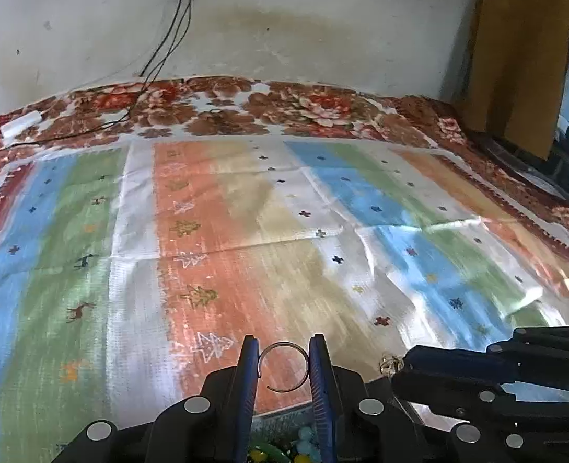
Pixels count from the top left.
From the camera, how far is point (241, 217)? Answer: 487mm
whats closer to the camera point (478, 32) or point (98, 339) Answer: Point (98, 339)
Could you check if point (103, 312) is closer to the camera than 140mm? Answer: No
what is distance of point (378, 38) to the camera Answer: 1074mm
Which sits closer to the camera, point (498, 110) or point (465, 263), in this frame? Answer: Point (465, 263)
